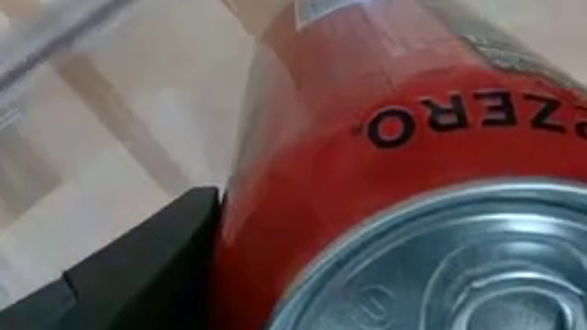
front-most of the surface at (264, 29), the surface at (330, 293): surface at (330, 293)
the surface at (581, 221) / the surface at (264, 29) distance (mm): 127
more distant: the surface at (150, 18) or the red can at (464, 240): surface at (150, 18)
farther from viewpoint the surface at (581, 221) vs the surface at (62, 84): surface at (62, 84)
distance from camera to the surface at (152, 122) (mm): 189
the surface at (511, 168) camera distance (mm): 67
